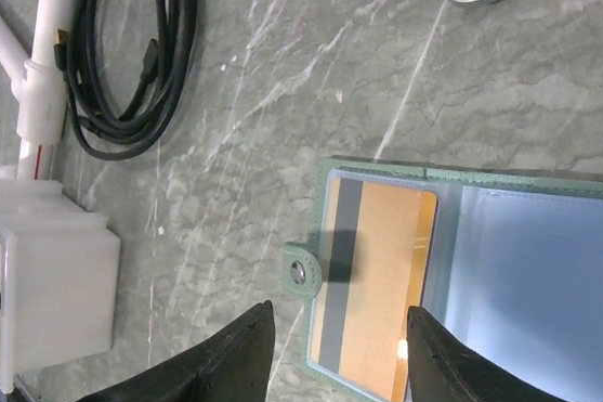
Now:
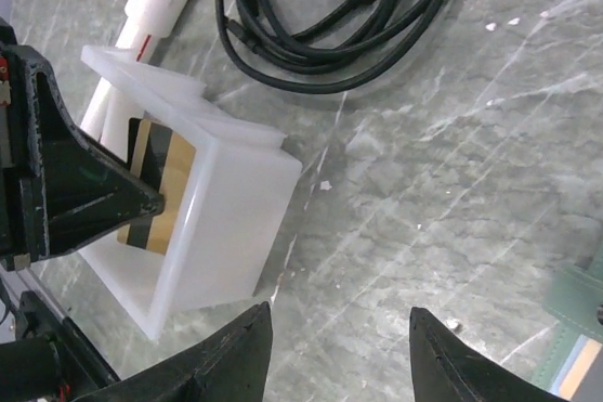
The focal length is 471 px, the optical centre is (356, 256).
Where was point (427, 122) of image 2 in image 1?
[204, 156]
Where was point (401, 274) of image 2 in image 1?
[214, 290]
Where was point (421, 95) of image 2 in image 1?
[198, 136]
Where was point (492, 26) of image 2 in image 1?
[223, 67]
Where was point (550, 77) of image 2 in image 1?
[261, 93]
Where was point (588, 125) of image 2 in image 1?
[289, 122]
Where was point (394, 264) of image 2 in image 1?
[209, 283]
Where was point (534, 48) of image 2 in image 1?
[248, 74]
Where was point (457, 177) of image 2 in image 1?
[228, 194]
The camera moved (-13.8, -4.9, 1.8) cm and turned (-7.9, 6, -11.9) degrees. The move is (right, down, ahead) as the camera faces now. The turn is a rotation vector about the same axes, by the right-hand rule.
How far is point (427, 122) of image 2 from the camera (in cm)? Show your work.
Match in image 1: (204, 156)
Lens distortion: small
With the camera's turn undone = (204, 156) rotated by (7.9, -6, 11.9) degrees = (173, 43)
Shift in x = 173 - 427 = -254 px
Pixels from centre = 173 - 356 = -183 px
Depth = (focal length · move right - pixels from centre · move ahead) / shift = (471 · (-13.8) - (-183) · 1.8) / (-254) = (-6499.8 - (-329.4)) / (-254) = -6170.4 / (-254) = 24.3 cm
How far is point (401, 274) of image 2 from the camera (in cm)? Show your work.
Match in image 1: (214, 290)
Lens distortion: small
With the camera's turn undone = (214, 290) rotated by (7.9, -6, 11.9) degrees = (160, 189)
Shift in x = 160 - 401 = -241 px
Pixels from centre = 160 - 356 = -196 px
Depth = (focal length · move right - pixels from centre · move ahead) / shift = (471 · (-13.8) - (-196) · 1.8) / (-241) = (-6499.8 - (-352.8)) / (-241) = -6147 / (-241) = 25.5 cm
